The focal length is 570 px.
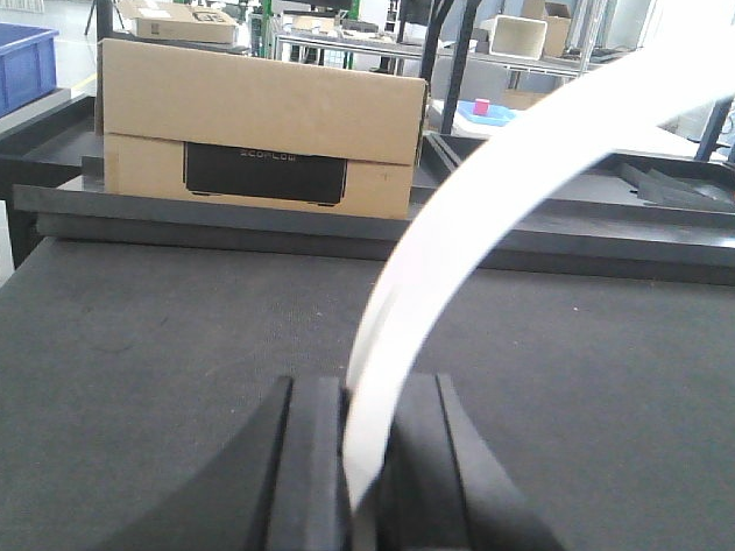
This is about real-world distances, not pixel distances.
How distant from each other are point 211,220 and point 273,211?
0.092 meters

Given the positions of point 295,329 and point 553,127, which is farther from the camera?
point 295,329

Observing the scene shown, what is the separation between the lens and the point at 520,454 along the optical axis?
598 mm

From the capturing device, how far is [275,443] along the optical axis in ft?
0.290

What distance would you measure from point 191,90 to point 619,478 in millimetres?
700

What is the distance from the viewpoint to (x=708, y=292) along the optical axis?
3.276 ft

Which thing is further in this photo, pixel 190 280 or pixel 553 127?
pixel 190 280

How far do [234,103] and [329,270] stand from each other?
0.916 ft

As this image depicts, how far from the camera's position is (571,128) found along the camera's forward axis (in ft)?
0.275

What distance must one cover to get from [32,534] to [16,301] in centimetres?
35.2

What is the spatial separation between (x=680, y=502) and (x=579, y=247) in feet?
1.527

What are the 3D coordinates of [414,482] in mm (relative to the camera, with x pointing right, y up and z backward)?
(6, -29, -83)

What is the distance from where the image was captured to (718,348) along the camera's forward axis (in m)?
0.841

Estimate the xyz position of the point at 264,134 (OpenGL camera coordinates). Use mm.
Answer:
(-149, 205, -824)

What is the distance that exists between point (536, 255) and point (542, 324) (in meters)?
0.169

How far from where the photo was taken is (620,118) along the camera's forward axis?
82mm

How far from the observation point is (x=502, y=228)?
0.087 m

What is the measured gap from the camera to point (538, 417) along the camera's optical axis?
653 millimetres

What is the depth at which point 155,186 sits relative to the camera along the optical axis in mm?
834

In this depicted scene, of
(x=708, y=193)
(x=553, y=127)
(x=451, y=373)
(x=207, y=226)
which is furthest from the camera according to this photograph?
(x=708, y=193)

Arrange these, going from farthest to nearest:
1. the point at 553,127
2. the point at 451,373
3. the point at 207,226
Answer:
the point at 207,226 → the point at 451,373 → the point at 553,127

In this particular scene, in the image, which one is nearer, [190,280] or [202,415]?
[202,415]

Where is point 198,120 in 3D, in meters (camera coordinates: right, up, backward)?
(-0.239, 0.220, -0.802)
